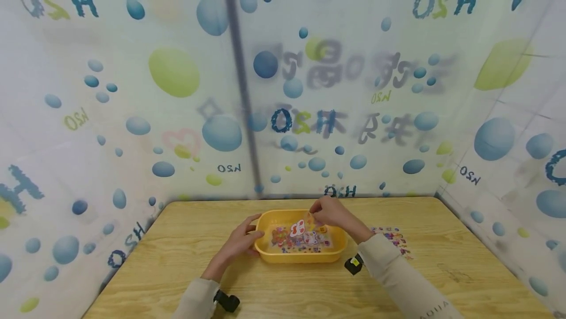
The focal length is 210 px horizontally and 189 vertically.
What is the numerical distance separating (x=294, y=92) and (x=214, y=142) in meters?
0.299

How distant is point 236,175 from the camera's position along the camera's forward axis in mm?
724

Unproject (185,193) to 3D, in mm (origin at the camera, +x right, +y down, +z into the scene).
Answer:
(-364, 139, 753)

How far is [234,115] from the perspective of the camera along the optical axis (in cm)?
60.4

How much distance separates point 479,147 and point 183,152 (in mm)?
896

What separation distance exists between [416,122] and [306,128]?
1.092 feet

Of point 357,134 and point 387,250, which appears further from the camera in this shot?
point 357,134

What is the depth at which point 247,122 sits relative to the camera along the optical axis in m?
0.626

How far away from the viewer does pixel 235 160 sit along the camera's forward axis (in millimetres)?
697

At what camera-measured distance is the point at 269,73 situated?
1.819ft

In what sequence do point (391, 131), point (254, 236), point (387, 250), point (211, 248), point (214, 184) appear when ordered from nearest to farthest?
1. point (387, 250)
2. point (254, 236)
3. point (211, 248)
4. point (391, 131)
5. point (214, 184)

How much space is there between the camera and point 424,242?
596 mm

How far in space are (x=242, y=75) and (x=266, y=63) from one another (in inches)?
2.76

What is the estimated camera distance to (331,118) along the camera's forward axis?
63.7cm

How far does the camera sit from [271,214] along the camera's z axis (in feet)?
2.082

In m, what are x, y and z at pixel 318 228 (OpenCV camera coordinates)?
(0.095, 0.238, 0.646)

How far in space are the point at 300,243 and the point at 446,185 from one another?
0.569 metres

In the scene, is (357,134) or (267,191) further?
(267,191)

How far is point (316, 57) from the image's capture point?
551 mm

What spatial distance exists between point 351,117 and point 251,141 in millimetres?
316

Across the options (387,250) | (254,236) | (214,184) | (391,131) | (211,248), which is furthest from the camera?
(214,184)

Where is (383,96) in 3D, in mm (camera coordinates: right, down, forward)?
(282, -202, 614)

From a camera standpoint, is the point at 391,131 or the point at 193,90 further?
the point at 391,131
